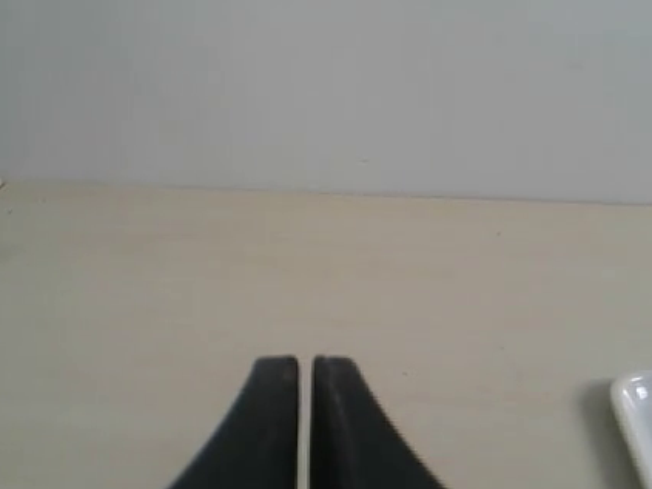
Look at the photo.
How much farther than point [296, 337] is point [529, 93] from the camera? Depth difference is 12.9 cm.
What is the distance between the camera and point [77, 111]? The depth is 67.9 cm.
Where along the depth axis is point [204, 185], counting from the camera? It's roughly 71.5 cm from the lens.
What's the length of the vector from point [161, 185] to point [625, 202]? About 43.0 cm.
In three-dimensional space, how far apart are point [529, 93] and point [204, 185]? ~30.5 cm
